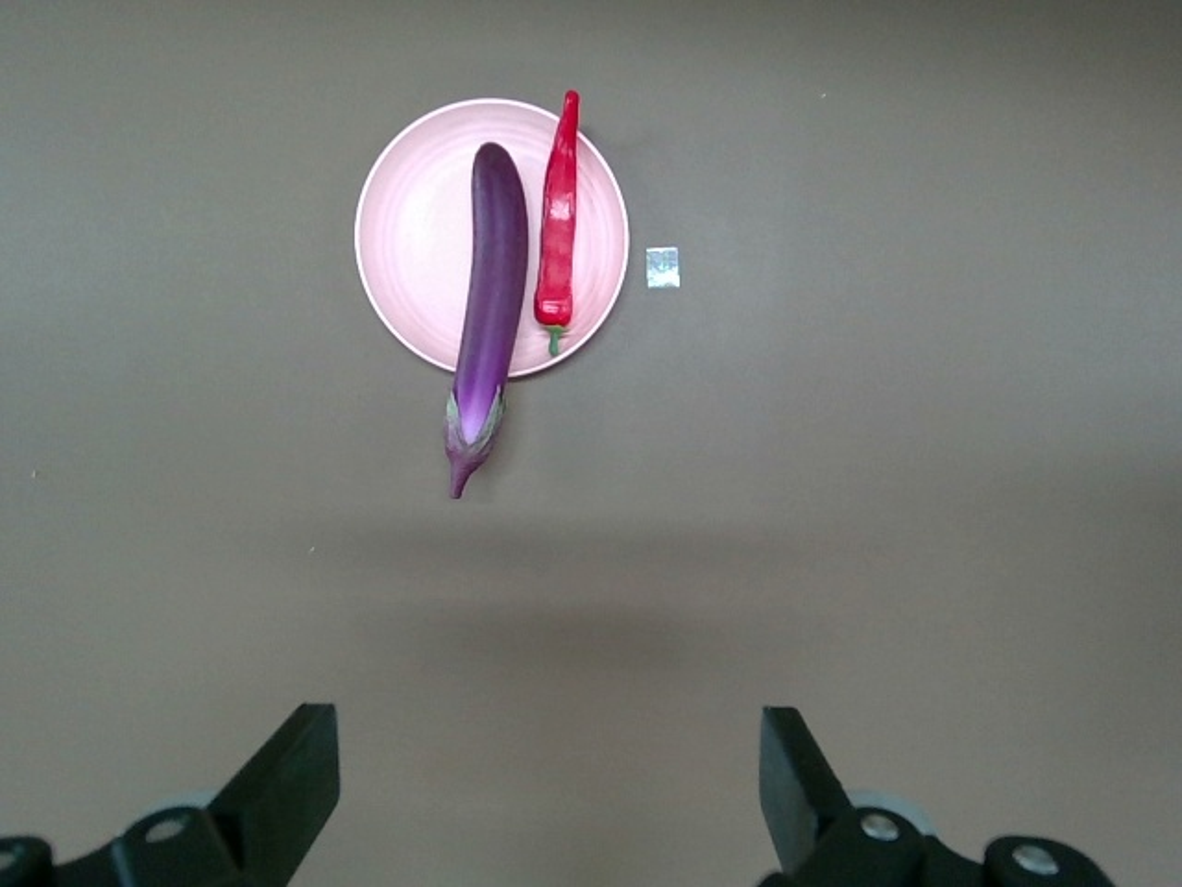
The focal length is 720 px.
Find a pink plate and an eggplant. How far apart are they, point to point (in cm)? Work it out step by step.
Pink plate: pixel (412, 235), depth ~ 53.7 cm
Eggplant: pixel (499, 194), depth ~ 48.5 cm
Offset in the image plane ~ 7.3 cm
Depth offset = 53.7 - 48.5 = 5.2 cm
Total distance = sqrt(offset in the image plane**2 + depth offset**2) = sqrt(7.3**2 + 5.2**2) = 9.0 cm
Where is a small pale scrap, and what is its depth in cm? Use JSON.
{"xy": [662, 257], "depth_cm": 54.5}
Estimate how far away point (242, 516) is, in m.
0.56
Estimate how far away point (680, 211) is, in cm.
54.2
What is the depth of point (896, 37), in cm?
53.2
